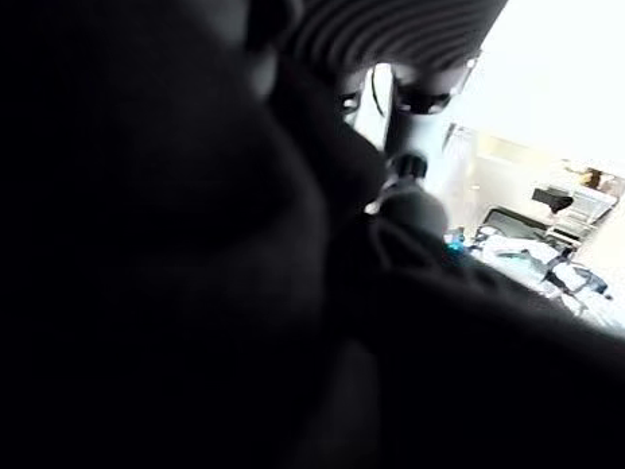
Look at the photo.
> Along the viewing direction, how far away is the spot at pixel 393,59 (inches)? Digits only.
4.1
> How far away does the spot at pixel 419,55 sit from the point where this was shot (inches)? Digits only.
4.1
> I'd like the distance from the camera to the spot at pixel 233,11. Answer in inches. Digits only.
2.3
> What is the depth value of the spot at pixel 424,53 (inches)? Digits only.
4.0
